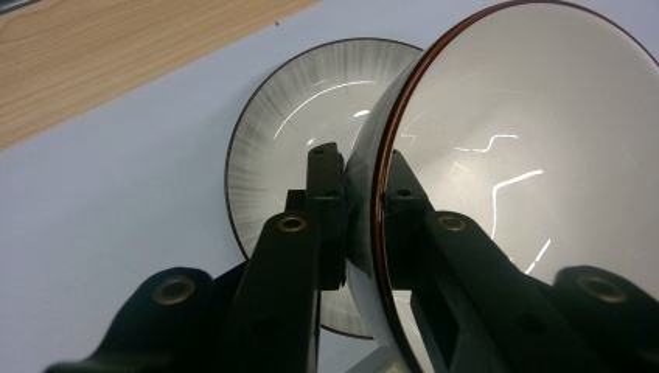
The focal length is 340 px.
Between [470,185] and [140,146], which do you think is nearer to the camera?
[470,185]

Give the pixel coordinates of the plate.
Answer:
(297,131)

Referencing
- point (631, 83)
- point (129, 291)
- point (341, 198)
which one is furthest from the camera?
point (129, 291)

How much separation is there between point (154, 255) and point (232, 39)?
0.16 metres

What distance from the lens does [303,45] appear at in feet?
0.80

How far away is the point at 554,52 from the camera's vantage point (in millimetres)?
113

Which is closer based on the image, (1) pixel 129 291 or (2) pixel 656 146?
(2) pixel 656 146

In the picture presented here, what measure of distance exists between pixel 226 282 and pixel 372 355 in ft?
0.57

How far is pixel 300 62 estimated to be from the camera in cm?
20.8

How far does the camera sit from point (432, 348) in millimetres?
71

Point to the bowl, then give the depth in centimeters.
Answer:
[515, 156], 14.3 centimeters

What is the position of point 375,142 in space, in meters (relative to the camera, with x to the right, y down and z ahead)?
(0.012, -0.011, 0.088)

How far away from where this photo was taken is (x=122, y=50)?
237 millimetres

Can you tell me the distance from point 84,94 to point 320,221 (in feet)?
0.74

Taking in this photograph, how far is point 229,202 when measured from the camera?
0.605ft

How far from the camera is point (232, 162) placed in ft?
0.63

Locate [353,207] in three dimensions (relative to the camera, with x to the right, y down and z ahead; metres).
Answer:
(0.007, 0.006, 0.093)

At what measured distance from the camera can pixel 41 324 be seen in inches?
7.35
